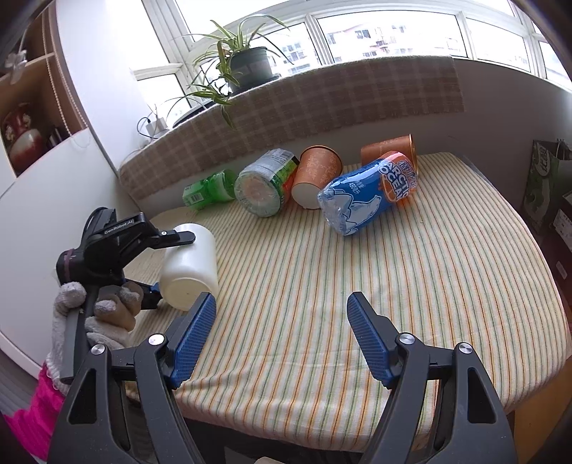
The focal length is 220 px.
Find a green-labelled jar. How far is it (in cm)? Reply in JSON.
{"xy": [264, 188], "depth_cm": 30.7}
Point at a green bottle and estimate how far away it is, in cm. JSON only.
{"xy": [207, 192], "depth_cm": 42.5}
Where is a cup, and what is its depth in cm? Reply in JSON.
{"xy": [189, 264], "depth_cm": 21.6}
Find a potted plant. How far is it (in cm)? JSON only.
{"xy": [247, 67], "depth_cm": 42.7}
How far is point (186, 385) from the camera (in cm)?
16.5
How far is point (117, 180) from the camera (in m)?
0.562
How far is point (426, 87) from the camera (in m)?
0.277
